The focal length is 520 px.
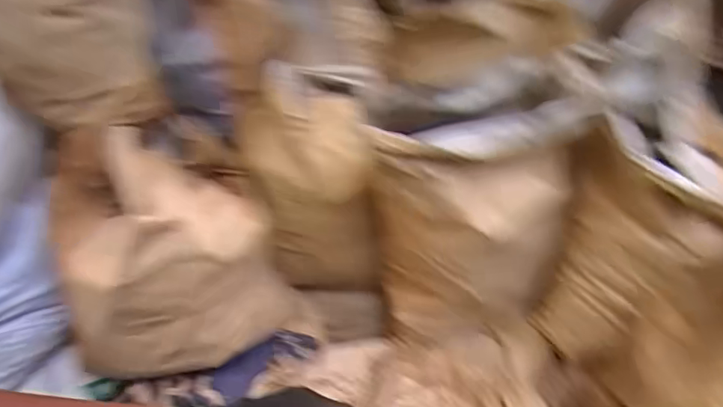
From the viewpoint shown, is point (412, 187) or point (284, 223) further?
point (284, 223)

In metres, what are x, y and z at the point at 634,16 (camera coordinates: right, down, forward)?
(0.461, -0.317, 0.875)

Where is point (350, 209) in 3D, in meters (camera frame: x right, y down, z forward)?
(-0.018, 0.011, 0.864)

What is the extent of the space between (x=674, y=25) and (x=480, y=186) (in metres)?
0.521

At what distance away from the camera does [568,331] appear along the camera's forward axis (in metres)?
0.946

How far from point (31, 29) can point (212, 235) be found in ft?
1.153

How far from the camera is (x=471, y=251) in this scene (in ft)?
2.534

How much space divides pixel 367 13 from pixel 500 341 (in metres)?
0.706

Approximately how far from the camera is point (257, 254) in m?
0.810

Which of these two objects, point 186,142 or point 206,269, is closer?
point 206,269

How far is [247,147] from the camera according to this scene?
39.02 inches

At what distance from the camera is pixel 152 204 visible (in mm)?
710

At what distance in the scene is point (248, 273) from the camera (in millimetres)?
792

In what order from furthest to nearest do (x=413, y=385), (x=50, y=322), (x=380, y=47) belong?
1. (x=380, y=47)
2. (x=50, y=322)
3. (x=413, y=385)

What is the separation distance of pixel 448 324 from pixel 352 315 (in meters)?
0.213

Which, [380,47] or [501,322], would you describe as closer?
[501,322]

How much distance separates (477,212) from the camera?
72.1cm

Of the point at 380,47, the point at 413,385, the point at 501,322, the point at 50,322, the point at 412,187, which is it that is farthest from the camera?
the point at 380,47

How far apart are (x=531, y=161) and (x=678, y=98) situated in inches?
13.24

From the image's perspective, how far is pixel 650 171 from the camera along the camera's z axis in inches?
27.71

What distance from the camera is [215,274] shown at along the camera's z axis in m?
0.742

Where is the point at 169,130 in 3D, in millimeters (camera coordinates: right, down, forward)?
(-307, -117, 826)

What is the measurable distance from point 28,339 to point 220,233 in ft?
1.213
